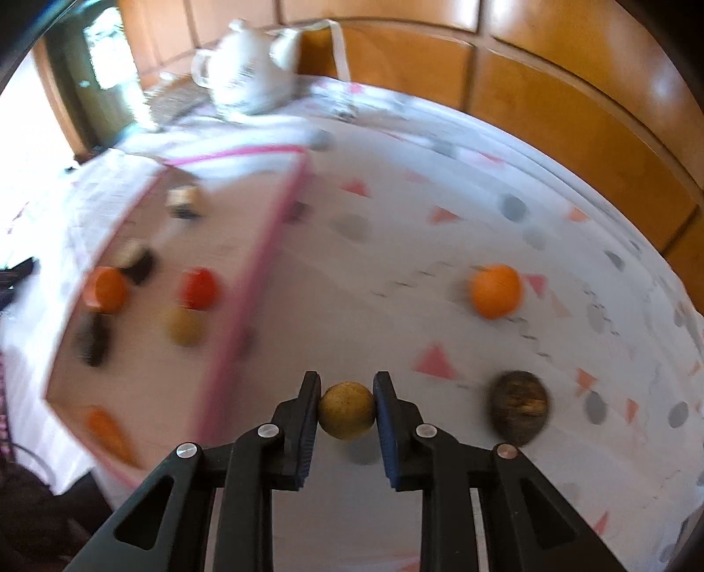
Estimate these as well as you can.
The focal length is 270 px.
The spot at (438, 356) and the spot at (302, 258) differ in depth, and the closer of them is the spot at (438, 356).
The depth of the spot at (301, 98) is 37.3 centimeters.
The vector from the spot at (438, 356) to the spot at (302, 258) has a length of 11.8 centimeters.
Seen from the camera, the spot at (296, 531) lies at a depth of 11.1 centimeters.
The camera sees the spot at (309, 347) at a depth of 16.5 centimeters.
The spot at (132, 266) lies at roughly 16.9 centimeters from the camera.
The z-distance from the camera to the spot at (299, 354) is 16.2 centimeters.
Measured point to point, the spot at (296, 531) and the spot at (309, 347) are 11.4 centimeters apart.
